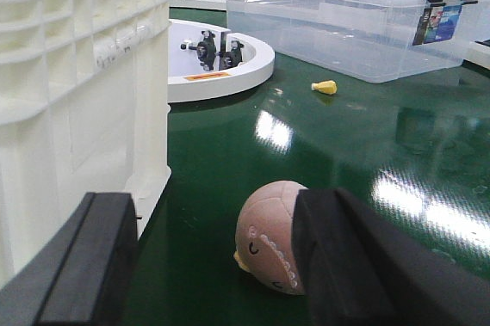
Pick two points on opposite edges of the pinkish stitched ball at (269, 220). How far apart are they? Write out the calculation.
Actual span ≈ 7.2 cm
Edge pixels: (268, 286), (270, 183)
Span in pixels = √((270 - 268)² + (286 - 183)²) = 103 px
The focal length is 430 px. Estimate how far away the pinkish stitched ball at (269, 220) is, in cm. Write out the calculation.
Depth = focal length · actual span / span in pixels = 430 · 7.2 / 103 = 30.1 cm
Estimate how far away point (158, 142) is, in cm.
42.2
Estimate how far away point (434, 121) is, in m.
0.66
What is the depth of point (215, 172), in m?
0.48
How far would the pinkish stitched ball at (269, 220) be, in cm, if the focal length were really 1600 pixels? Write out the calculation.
Depth = focal length · actual span / span in pixels = 1600 · 7.2 / 103 = 111.8 cm
